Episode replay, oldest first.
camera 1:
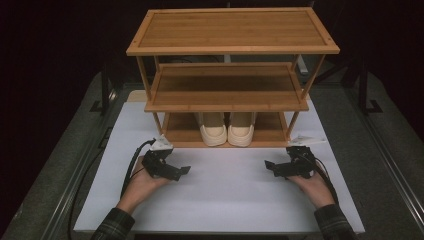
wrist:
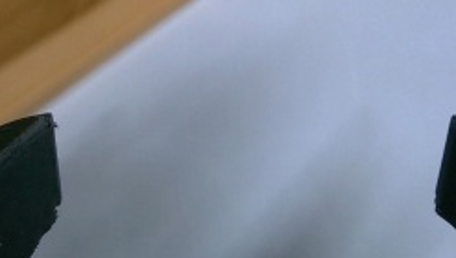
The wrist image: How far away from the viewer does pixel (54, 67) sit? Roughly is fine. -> Roughly 15 centimetres from the viewpoint.
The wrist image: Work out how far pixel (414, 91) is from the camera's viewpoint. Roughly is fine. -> It's roughly 17 centimetres from the lens.
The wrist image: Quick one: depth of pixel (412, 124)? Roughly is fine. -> It's roughly 17 centimetres from the lens.
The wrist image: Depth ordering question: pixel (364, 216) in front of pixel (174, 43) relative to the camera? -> Yep.
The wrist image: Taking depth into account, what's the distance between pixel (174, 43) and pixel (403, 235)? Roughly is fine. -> The distance is about 12 centimetres.
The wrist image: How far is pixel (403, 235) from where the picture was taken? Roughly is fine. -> 15 centimetres from the camera.
